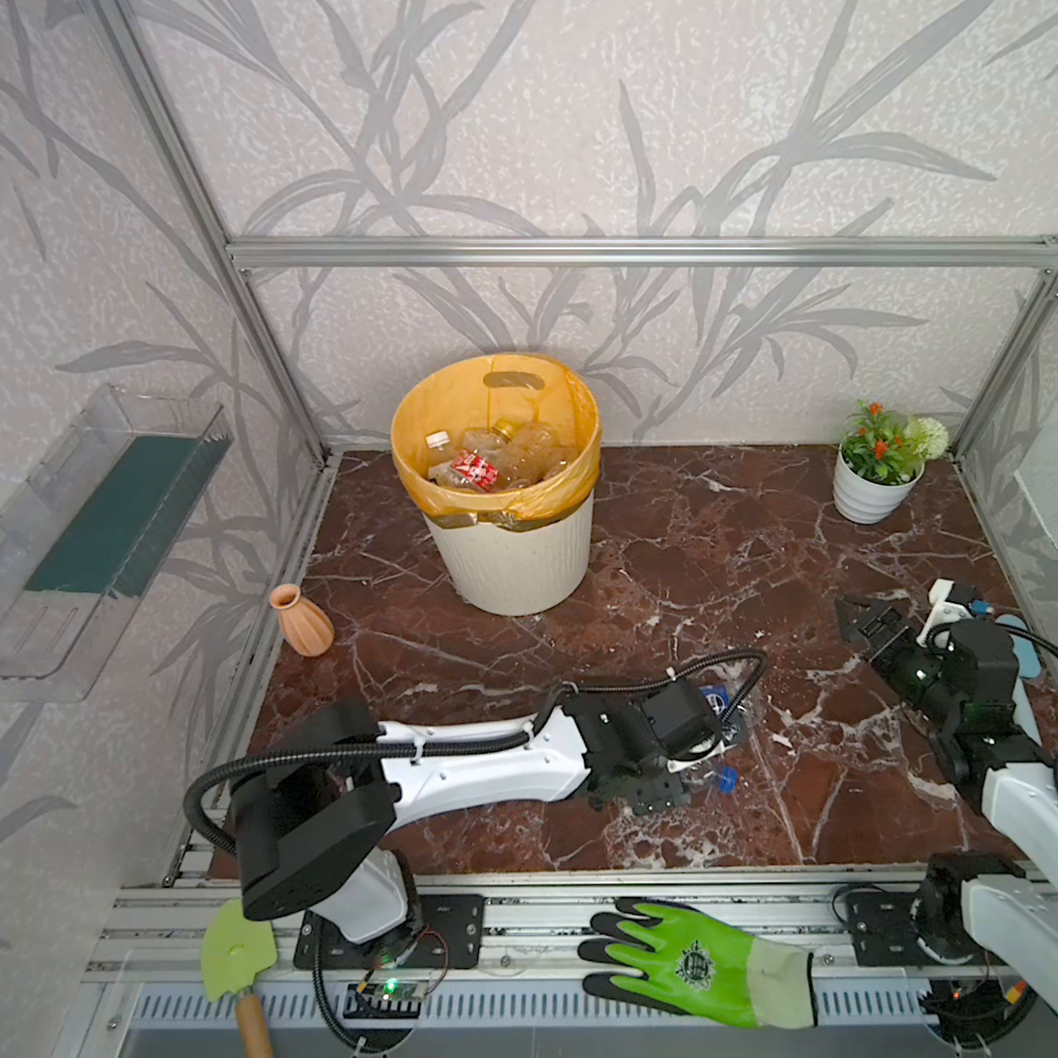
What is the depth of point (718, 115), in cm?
84.6
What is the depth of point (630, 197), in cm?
92.6
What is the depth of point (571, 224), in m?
0.95
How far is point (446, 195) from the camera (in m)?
0.92
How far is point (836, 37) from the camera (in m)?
0.78
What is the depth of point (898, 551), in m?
1.09
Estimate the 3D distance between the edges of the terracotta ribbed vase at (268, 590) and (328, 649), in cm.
11.8
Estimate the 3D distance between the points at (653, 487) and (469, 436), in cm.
34.4
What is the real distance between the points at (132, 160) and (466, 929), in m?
0.97
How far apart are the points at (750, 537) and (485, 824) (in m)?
0.58
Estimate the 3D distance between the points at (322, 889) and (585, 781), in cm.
20.7
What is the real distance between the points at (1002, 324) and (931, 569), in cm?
40.8
